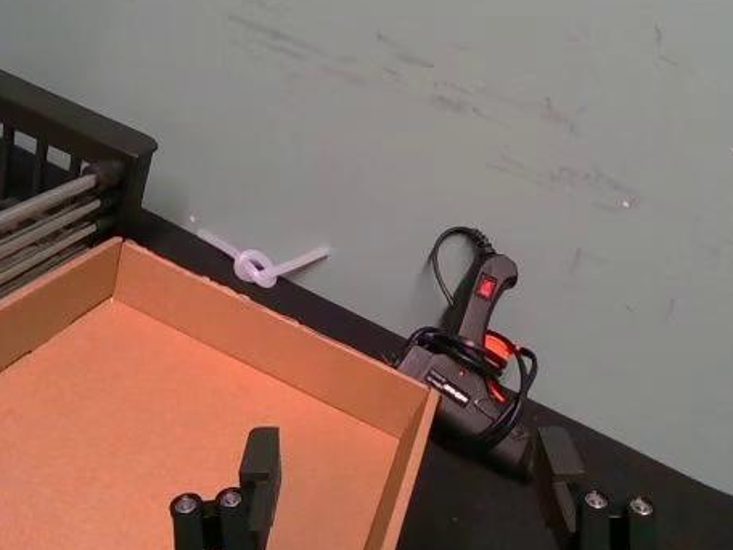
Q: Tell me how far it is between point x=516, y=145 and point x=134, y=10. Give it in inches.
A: 10.6 in.
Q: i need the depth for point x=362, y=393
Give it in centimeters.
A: 35.3 cm.
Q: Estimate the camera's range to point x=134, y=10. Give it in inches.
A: 16.6 in.
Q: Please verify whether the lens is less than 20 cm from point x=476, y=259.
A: No.
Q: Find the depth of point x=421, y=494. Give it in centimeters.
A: 32.9 cm.
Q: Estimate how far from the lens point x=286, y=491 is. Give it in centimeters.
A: 30.1 cm.
